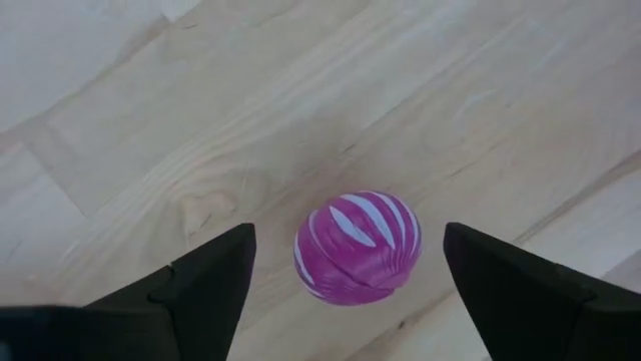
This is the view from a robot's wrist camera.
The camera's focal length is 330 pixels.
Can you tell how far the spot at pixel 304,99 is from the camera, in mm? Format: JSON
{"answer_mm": 157}
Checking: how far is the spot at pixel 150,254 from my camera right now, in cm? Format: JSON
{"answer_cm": 16}
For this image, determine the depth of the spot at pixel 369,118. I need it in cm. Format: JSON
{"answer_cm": 16}
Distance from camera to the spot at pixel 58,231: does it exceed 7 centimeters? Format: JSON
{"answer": true}
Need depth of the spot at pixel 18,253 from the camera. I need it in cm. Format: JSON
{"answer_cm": 16}
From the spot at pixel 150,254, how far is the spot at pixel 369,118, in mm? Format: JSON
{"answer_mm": 129}
